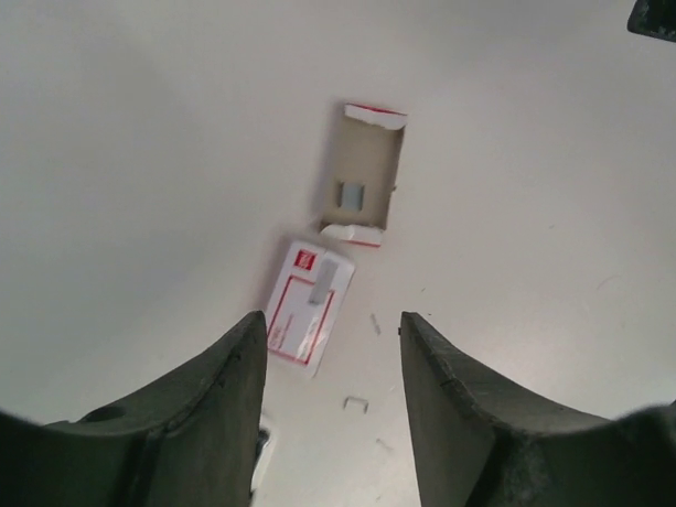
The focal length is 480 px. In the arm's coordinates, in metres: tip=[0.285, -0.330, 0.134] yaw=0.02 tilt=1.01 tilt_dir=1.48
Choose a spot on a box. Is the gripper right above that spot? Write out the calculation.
Box: at (314, 274)
Spot straight below the gripper: (302, 324)
Error right in the image ≈ 0.007 m
Error up in the image ≈ 0.026 m
Image right, in the arm's axes = (cos(yaw), sin(yaw)) = (cos(0.02), sin(0.02)) = (1.000, 0.020)
Image up, in the arm's axes = (-sin(yaw), cos(yaw)) = (-0.020, 1.000)
Move = error right × image right + error up × image up = 0.007 × (1.000, 0.020) + 0.026 × (-0.020, 1.000) = (0.006, 0.026) m
New position = tip + move = (0.285, -0.330) + (0.006, 0.026) = (0.291, -0.304) m
Distance to move = √(0.006² + 0.026²) = 0.027 m
Lined up (within 0.02 m)? 0.027 ≥ 0.02, so no
